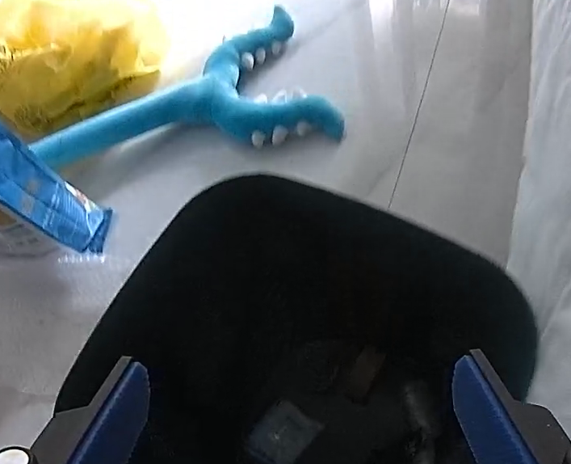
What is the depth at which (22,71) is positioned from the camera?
663 mm

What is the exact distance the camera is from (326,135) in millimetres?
656

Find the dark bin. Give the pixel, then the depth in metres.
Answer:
(302, 247), 0.321 metres

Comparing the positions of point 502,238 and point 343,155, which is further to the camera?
point 343,155

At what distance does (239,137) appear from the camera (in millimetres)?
663

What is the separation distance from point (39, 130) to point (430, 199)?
616 mm

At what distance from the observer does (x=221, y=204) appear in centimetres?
29.4

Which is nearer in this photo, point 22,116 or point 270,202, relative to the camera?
point 270,202

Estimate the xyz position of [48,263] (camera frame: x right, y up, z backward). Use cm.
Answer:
(-31.5, -4.2, -60.5)

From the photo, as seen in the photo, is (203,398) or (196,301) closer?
(196,301)

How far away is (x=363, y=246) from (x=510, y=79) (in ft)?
1.684

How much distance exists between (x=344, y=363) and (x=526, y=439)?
16.18 inches

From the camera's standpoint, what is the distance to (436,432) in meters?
0.411

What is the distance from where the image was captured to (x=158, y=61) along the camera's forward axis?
762mm

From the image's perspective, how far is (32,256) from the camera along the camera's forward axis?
60.5 centimetres

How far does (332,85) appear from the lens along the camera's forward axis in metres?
0.700

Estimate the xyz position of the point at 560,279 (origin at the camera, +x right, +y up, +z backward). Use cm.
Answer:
(11.5, -2.0, -18.5)

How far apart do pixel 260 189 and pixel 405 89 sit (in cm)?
45.9
